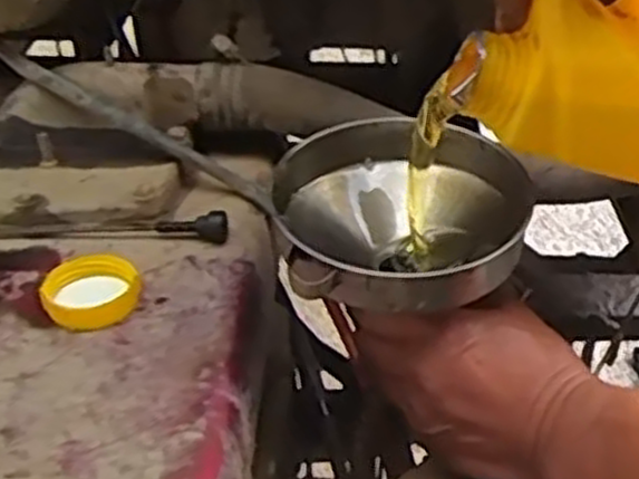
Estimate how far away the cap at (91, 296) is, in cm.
46.2
